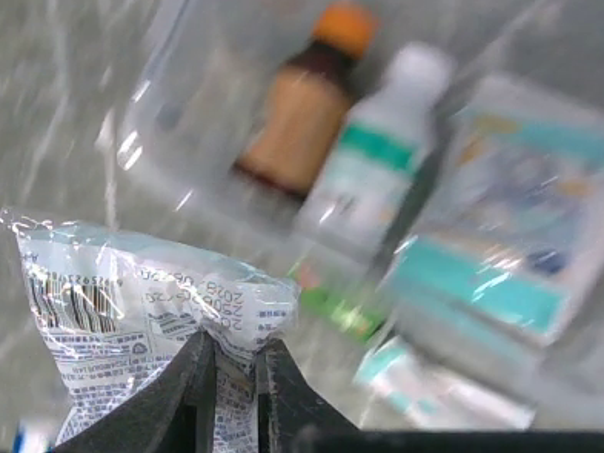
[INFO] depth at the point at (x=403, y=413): 32 cm
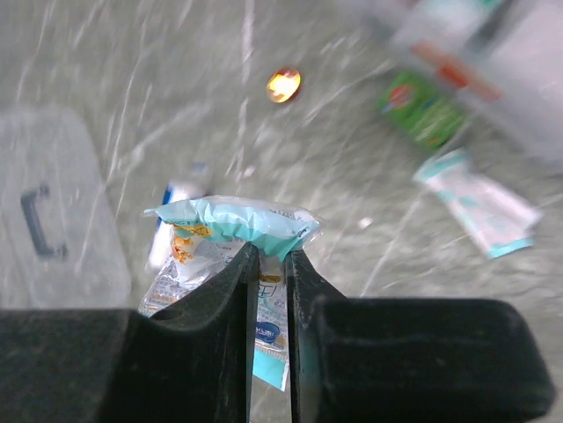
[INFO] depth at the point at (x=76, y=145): 37 cm
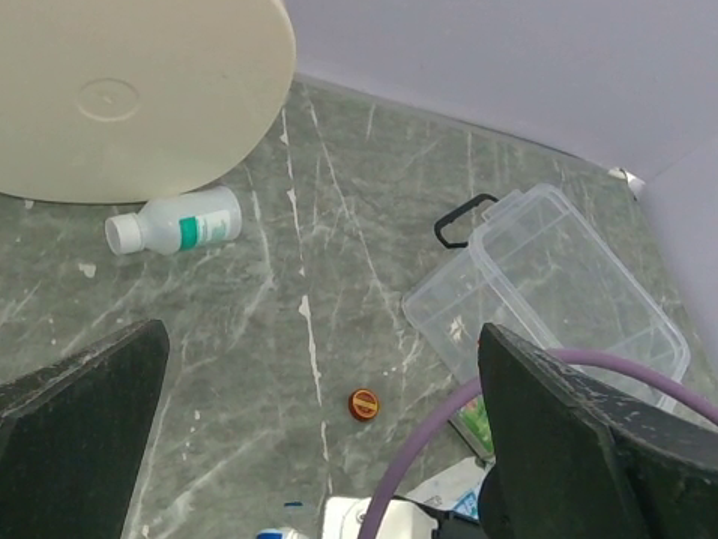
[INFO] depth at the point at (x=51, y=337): 40 cm
